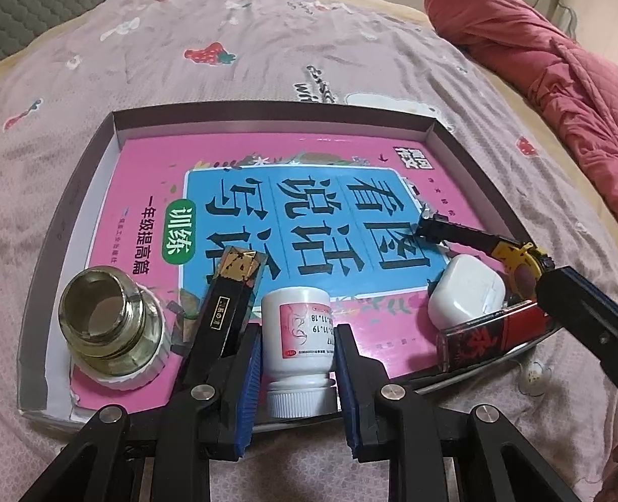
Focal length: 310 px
From the lens, the spot at <210, 298> is about 5.1 inches away.
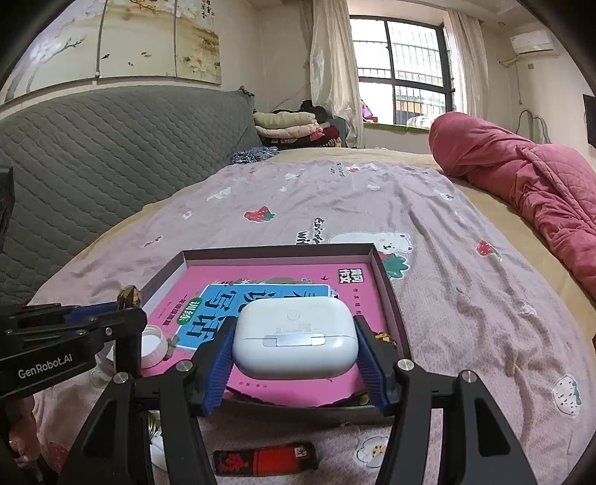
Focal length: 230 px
From the lens, the spot at <115, 201> is about 23.4 inches away.
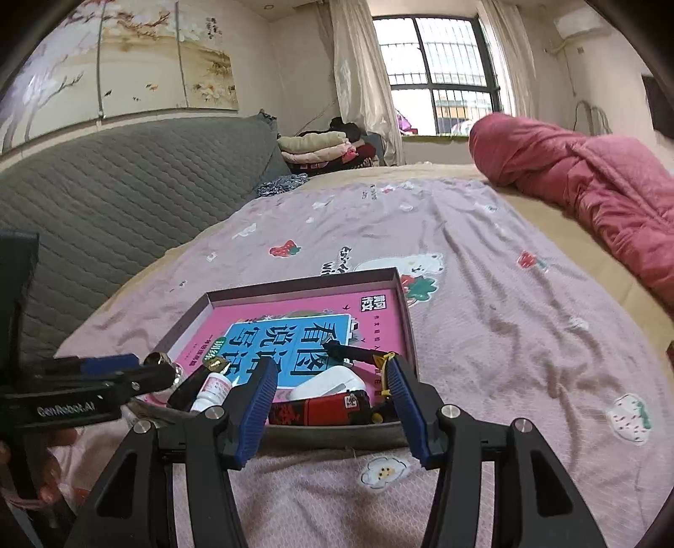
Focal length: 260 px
From the lens, the spot at <217, 328> is about 13.5 inches away.
